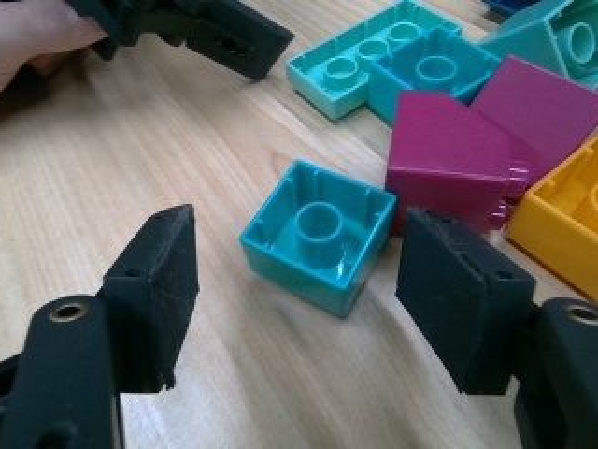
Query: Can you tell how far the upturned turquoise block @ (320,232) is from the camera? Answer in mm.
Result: 120
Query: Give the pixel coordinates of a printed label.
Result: not in frame
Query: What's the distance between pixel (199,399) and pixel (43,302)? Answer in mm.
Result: 65
